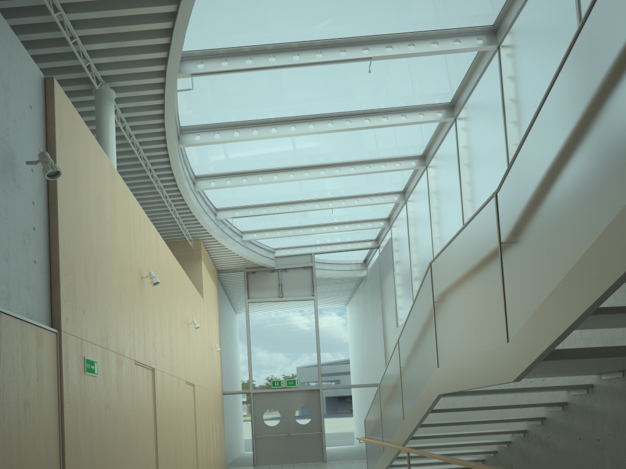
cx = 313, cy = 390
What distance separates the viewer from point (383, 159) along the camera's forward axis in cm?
1005

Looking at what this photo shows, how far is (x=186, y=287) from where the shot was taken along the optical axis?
32.0ft

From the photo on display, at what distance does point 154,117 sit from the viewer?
6933 mm

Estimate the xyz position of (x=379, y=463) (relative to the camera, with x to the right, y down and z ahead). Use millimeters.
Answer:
(1037, 1138, 8042)

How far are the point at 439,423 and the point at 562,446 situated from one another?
1318 mm

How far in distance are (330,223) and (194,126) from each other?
5776 millimetres

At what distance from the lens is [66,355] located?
4134 millimetres

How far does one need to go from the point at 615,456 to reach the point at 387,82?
608 cm

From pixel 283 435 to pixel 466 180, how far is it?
8.75 m

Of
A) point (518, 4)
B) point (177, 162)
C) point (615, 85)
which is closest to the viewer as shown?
point (615, 85)

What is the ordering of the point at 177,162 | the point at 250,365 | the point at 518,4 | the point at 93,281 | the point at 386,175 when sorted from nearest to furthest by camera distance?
the point at 93,281
the point at 518,4
the point at 177,162
the point at 386,175
the point at 250,365

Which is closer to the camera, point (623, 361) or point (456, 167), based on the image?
point (623, 361)

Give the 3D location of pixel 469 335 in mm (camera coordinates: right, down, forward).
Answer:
(1205, -417, 3992)

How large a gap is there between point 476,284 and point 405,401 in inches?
103

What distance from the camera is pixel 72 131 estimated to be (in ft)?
14.8

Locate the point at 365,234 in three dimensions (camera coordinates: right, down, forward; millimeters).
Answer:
(1489, -4387, 14628)

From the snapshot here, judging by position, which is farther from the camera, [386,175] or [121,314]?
[386,175]

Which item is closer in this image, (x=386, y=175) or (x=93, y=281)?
(x=93, y=281)

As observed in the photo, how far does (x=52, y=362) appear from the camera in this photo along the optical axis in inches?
155

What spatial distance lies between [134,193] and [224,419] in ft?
23.3

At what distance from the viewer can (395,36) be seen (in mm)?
6604

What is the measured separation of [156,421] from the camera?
6.93 metres

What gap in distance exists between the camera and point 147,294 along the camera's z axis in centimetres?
677
